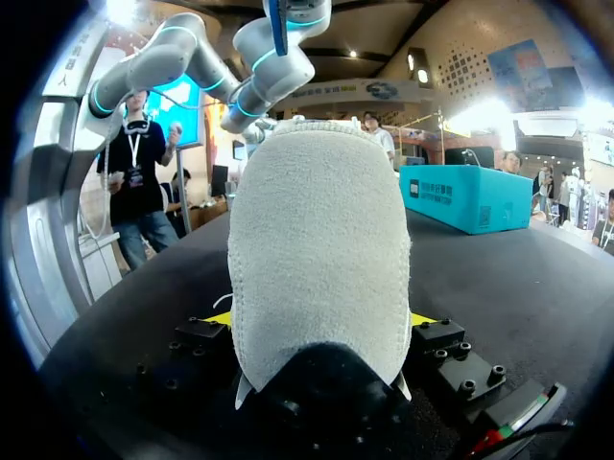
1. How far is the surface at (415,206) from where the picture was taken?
Approximately 55.2 centimetres.
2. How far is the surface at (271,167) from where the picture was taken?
Approximately 5.5 centimetres.
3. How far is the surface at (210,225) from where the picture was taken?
Approximately 52.9 centimetres.
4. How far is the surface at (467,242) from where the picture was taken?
Approximately 29.5 centimetres.
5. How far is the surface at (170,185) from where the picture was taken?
Approximately 182.3 centimetres.
